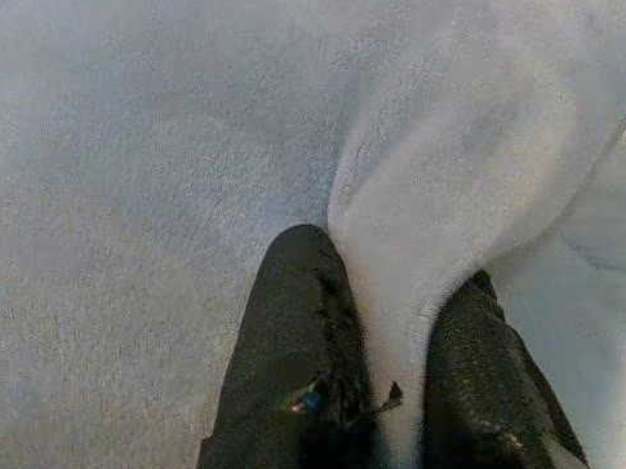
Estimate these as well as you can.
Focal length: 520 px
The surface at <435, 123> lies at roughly 9.8 centimeters from the camera.
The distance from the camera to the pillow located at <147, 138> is 10.9 centimeters.
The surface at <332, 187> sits 10.1 centimeters from the camera.
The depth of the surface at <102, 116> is 11.1 centimeters.
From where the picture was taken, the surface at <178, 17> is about 12.1 centimeters away.
